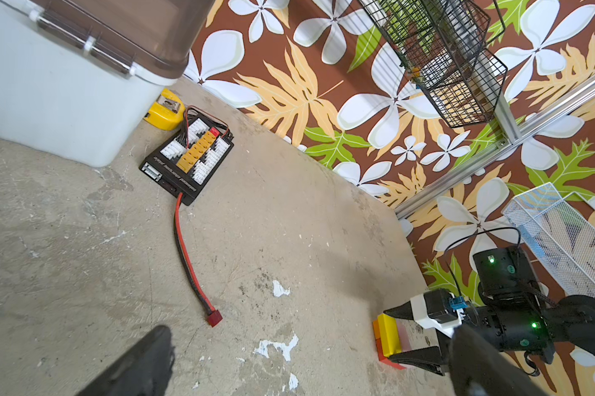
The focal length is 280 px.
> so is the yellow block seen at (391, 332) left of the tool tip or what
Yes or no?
No
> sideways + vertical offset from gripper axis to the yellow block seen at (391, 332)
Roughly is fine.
Right 13 cm, then down 32 cm
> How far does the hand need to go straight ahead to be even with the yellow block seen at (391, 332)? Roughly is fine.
25 cm
